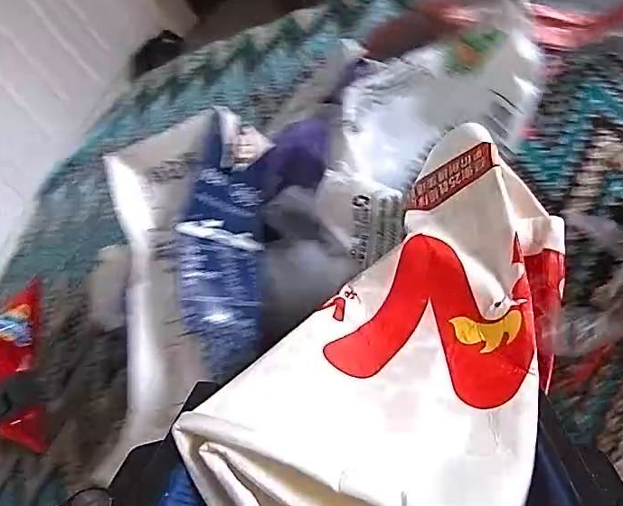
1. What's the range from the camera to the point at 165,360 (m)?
about 0.170 m
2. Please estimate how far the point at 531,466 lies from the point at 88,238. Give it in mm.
about 363 mm
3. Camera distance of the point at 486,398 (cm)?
about 9.4 cm
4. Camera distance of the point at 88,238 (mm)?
about 384 mm
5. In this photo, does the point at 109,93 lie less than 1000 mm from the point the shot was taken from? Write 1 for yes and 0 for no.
0
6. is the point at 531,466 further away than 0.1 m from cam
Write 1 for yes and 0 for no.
0
